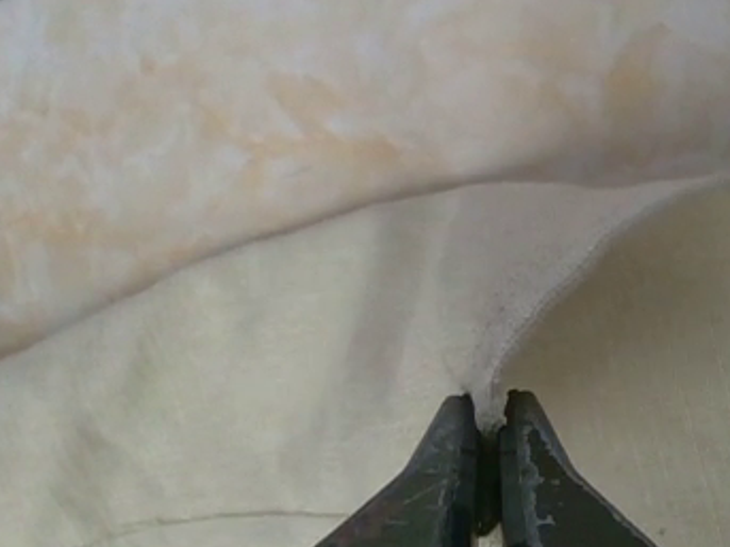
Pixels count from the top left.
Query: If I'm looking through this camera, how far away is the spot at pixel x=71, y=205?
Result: 33.9 centimetres.
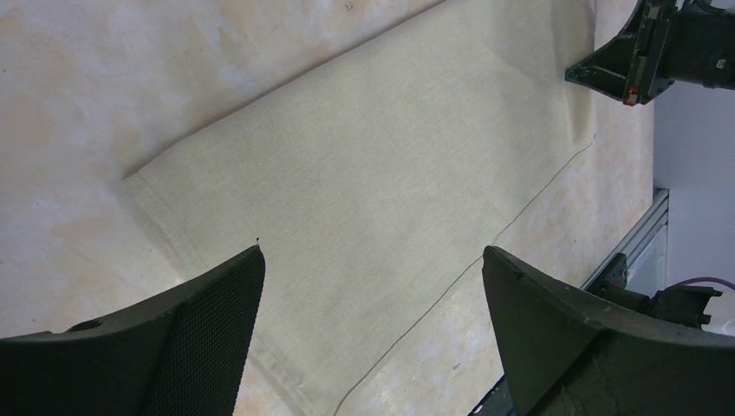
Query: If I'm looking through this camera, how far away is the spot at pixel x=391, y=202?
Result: 30.9 centimetres.
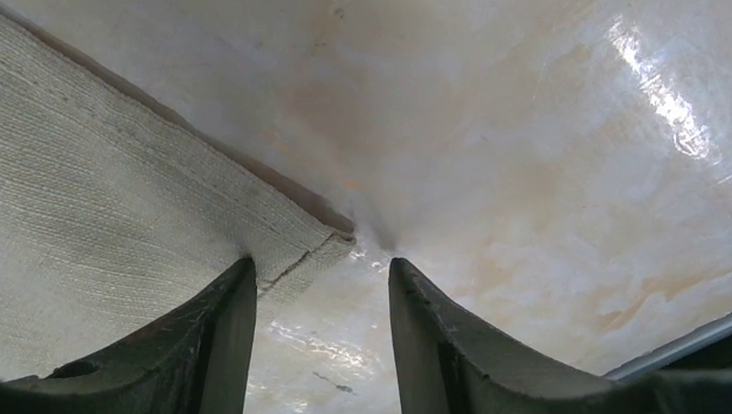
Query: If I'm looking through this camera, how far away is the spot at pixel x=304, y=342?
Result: 17.8 centimetres.
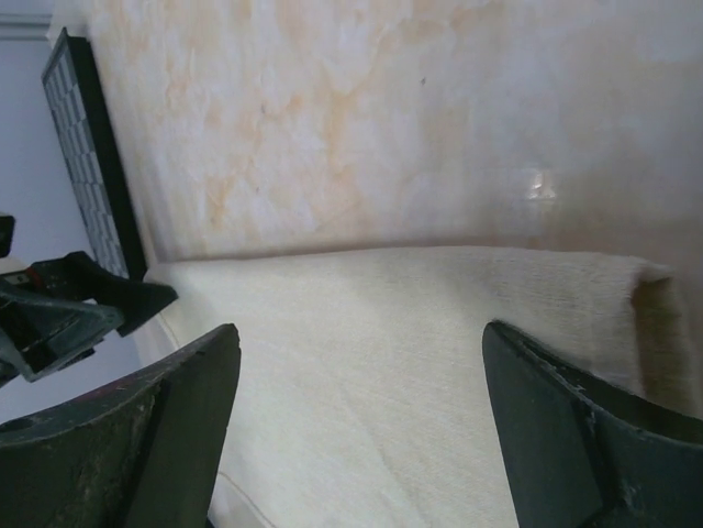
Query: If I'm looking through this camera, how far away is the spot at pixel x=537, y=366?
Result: 10.4 centimetres.
